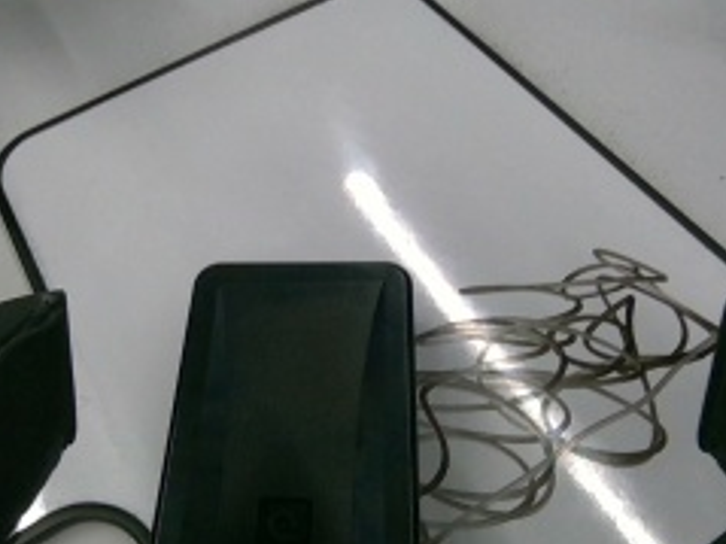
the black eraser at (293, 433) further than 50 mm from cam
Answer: yes
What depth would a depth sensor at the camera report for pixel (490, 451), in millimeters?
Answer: 156
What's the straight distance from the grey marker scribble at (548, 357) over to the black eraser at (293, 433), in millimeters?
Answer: 72
